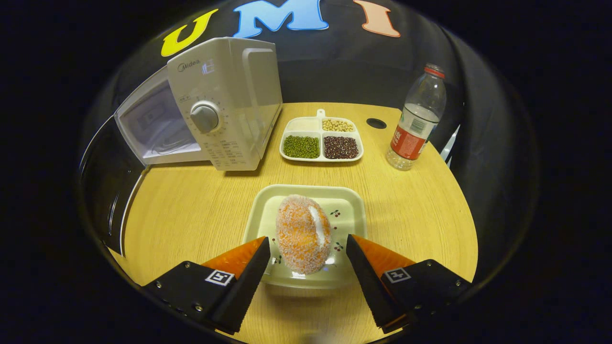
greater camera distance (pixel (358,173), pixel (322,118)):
pixel (322,118)
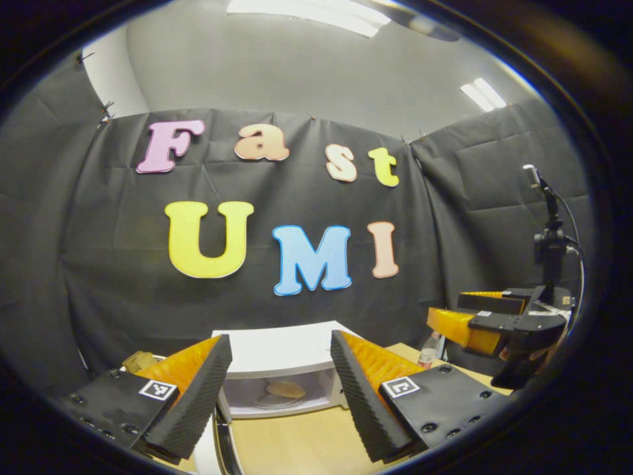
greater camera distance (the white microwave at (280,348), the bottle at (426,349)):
the bottle
